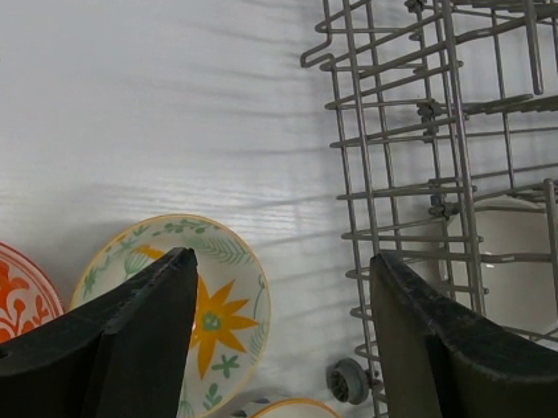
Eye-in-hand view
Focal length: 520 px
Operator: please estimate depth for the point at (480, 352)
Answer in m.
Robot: roughly 0.073 m
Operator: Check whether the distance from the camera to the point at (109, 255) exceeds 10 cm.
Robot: yes
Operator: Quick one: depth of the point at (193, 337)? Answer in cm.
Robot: roughly 34.1 cm
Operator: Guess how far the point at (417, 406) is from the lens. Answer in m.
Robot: roughly 0.089 m
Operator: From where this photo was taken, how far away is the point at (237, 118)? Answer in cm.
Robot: roughly 38.3 cm
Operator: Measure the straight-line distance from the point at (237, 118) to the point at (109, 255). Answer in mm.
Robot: roughly 144 mm
